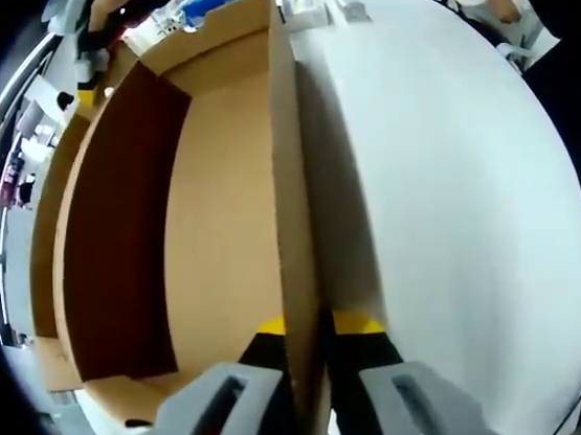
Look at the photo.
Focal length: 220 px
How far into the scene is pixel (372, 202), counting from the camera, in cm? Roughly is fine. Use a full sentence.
Seen from the camera, pixel (372, 202) lies at a depth of 13 cm.
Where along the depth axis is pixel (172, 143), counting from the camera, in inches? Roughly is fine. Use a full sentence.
The depth of pixel (172, 143) is 8 in.
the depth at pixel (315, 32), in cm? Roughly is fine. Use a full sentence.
Relative to the camera, pixel (315, 32) sits at a depth of 20 cm.
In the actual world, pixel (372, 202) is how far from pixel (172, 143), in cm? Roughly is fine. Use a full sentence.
A string stretched from pixel (372, 202) to pixel (172, 143) would measure 20 cm.
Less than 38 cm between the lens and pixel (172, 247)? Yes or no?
Yes
